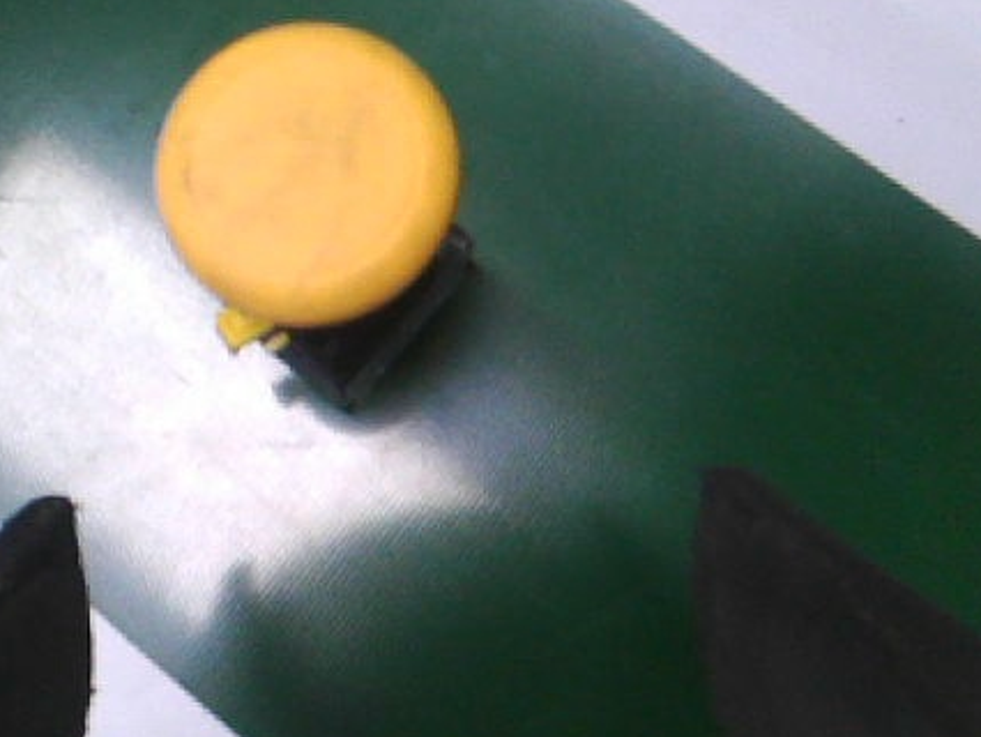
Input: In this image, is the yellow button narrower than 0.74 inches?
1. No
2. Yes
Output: 1. No
